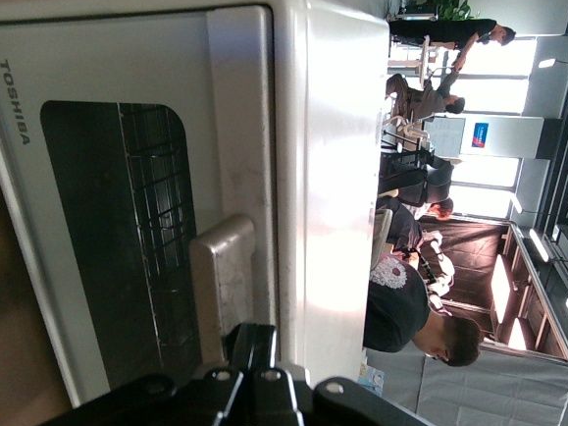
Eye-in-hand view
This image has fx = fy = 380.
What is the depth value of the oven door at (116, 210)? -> 22 cm
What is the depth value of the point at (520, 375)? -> 220 cm
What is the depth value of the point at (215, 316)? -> 14 cm
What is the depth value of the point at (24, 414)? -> 28 cm
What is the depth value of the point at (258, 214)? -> 15 cm
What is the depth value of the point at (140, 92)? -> 16 cm
